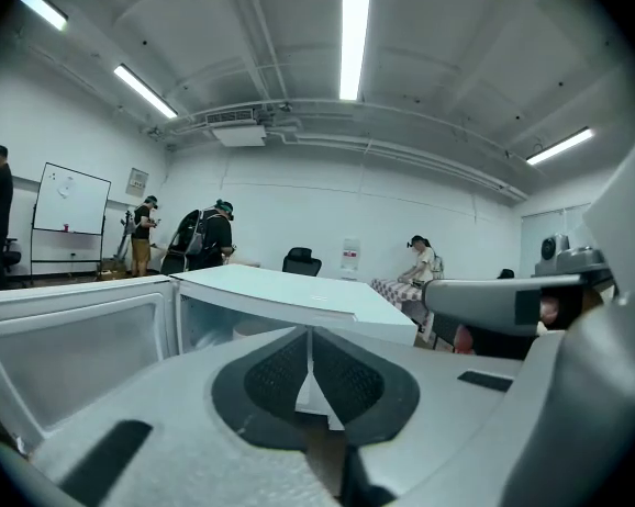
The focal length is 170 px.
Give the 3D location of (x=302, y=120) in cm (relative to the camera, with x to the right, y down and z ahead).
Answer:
(-23.1, -225.4, 231.2)

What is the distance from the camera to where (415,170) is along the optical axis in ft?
8.709

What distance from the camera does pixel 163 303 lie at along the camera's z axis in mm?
229

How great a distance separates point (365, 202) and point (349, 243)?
75.1 cm

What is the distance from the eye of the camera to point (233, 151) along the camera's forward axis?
8.971 ft

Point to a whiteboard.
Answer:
[71, 200]

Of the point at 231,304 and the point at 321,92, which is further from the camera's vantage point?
the point at 321,92

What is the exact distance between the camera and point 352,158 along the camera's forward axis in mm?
2682

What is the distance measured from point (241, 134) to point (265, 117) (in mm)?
488

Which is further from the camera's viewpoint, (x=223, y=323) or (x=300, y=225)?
(x=300, y=225)

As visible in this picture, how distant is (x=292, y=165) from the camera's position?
270.7cm

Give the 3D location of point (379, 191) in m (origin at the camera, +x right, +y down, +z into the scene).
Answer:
(1.080, -1.066, 2.671)

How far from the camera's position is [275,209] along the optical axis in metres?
2.713

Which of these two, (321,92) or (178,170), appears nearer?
(321,92)

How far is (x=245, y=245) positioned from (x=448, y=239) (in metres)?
3.697

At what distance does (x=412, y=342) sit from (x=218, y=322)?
0.489 m

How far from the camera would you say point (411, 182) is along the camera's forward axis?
265.8 cm

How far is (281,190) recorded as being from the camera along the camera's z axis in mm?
2710
